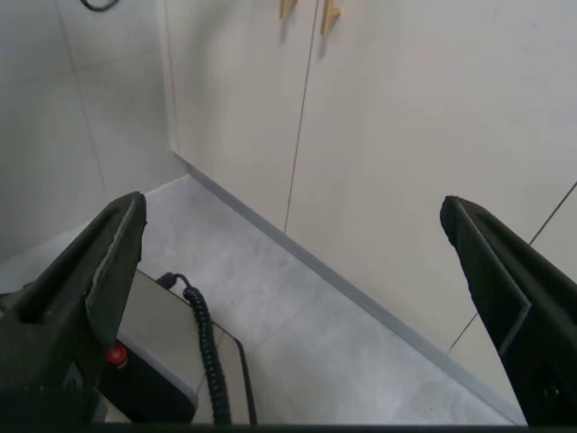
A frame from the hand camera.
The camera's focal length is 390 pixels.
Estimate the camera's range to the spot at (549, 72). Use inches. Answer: Its depth is about 16.4 inches.
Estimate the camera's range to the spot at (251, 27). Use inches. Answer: Its depth is about 26.8 inches.
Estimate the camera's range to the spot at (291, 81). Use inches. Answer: Its depth is about 26.5 inches.
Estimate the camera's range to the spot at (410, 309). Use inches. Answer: Its depth is about 28.6 inches.
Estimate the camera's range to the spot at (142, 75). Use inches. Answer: Its depth is about 35.6 inches.
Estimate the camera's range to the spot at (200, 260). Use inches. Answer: Its depth is about 37.4 inches.
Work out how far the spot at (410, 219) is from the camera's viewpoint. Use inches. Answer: Looks like 24.8 inches.
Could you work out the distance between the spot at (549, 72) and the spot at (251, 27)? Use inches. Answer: Looks like 18.3 inches.
